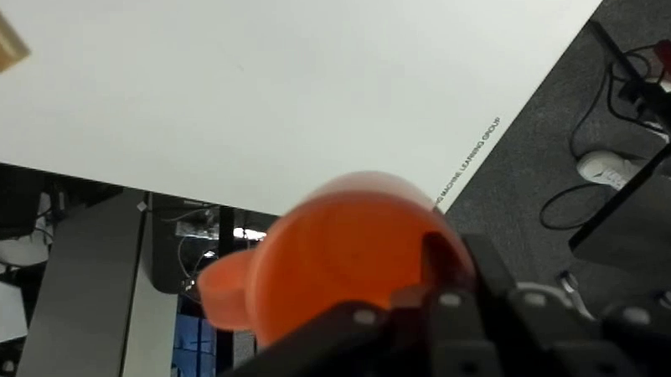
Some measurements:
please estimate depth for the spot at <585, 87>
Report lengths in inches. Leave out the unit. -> 59.7
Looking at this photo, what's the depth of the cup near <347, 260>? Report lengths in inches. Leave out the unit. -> 6.5
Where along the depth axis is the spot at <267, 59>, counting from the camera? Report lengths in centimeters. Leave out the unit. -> 52.2
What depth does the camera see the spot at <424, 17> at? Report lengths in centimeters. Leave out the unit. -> 51.0
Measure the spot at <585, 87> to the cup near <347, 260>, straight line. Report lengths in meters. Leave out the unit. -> 1.509
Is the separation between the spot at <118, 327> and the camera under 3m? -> yes
